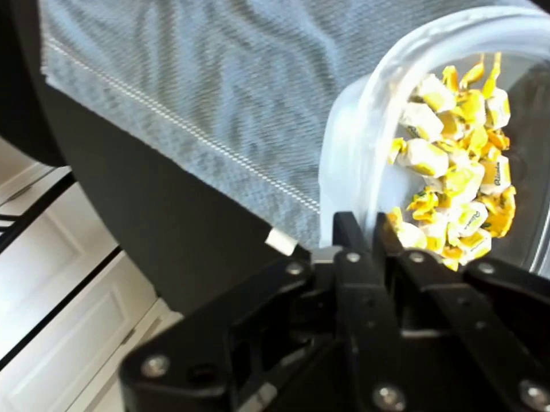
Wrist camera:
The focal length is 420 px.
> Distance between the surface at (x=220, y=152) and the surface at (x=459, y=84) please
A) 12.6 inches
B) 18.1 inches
A)
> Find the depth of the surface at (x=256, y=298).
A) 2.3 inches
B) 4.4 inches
B)
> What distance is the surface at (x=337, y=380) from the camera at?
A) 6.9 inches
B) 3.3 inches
B)
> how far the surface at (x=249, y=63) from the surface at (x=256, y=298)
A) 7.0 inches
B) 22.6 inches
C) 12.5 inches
C)
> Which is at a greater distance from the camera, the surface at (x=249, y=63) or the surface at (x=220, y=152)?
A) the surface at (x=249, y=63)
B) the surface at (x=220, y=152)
B)
